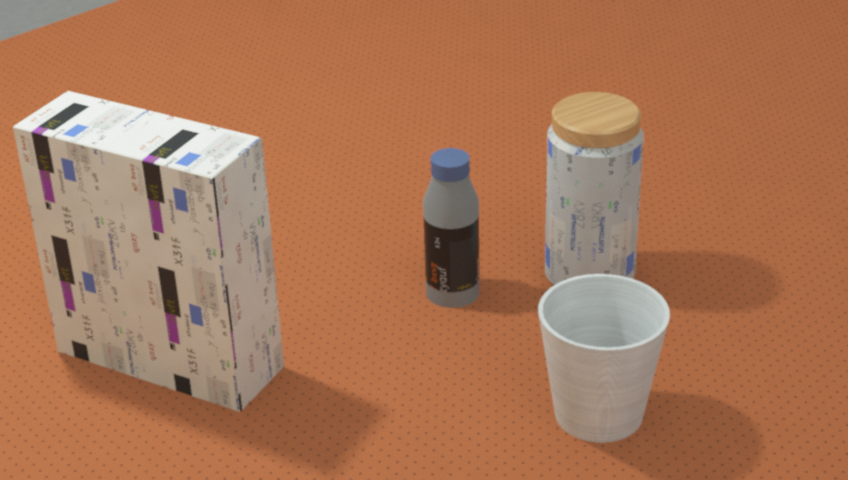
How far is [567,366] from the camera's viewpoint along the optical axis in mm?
1006

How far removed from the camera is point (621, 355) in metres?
0.986

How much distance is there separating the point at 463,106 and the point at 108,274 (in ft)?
1.670

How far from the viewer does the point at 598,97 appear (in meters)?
1.154

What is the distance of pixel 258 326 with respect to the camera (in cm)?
107.6

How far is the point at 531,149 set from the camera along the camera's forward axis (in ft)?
4.590

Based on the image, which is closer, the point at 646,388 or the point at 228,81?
the point at 646,388

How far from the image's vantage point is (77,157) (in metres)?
1.026

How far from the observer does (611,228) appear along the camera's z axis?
1151 mm

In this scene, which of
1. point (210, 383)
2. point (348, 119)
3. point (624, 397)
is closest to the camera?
point (624, 397)

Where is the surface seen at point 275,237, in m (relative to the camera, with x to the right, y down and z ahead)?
(-0.129, -0.002, 1.281)

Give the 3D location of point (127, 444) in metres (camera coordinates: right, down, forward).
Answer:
(-0.212, 0.146, 1.055)

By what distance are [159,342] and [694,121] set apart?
60.7 centimetres

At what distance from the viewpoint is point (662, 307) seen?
40.35 inches

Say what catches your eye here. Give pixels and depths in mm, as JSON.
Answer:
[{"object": "jar", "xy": [593, 186], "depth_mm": 1129}, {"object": "bottle", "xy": [451, 231], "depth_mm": 1146}]

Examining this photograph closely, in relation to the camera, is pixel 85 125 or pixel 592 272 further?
pixel 592 272

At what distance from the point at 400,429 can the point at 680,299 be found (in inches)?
10.66

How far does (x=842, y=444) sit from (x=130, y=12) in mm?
994
